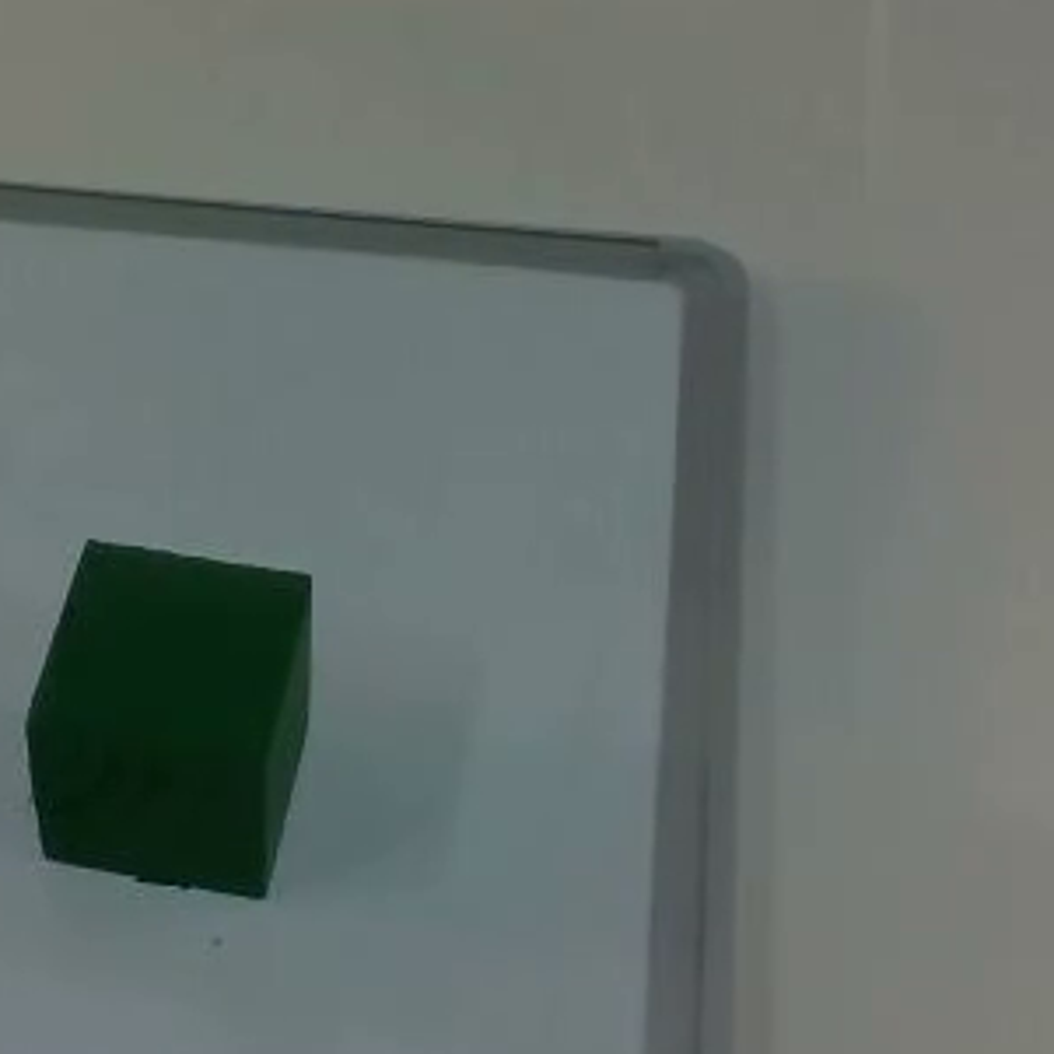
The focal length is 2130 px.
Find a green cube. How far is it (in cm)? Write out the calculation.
Pixel: (169, 702)
Edges: (142, 880), (193, 559)
Size in pixels = √((193 - 142)² + (880 - 559)²) = 325 px
Real size ≈ 6.7 cm
Distance from the camera = focal length · real size / size in pixels = 2130 · 6.7 / 325 = 43.9 cm
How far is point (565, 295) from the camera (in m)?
0.56
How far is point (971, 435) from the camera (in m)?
0.53
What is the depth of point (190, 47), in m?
0.65
